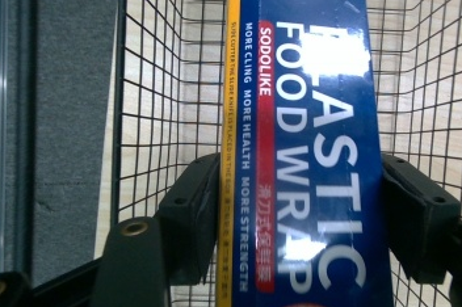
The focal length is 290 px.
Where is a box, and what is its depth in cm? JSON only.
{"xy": [302, 251], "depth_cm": 6.7}
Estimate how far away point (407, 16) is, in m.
0.183
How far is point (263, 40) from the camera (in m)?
0.079
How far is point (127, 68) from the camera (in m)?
0.180
